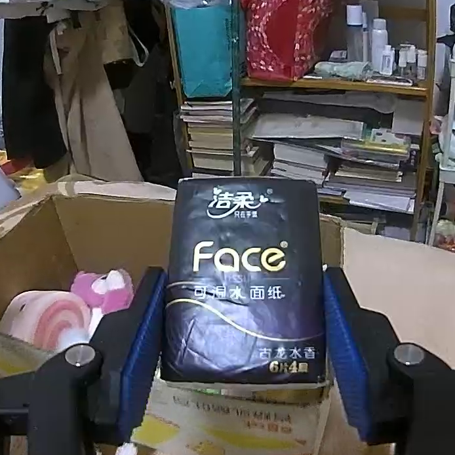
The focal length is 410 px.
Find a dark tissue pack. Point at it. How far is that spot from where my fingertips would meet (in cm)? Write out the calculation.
Where the fingertips would meet: pixel (247, 286), depth ≈ 12.9 cm
Dark tissue pack: pixel (244, 294), depth ≈ 10.7 cm
Ahead = object depth − fingertip depth = 10.7 − 12.9 = -2.2 cm
Right of the fingertips ≈ -0.1 cm
Down from the fingertips ≈ -0.4 cm
Distance = √(ahead² + right² + down²) = √((-2.2)² + (-0.1)² + (-0.4)²) = 2.2 cm
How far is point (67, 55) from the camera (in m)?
1.011
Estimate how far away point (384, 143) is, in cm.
100.1
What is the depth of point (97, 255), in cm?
34.0
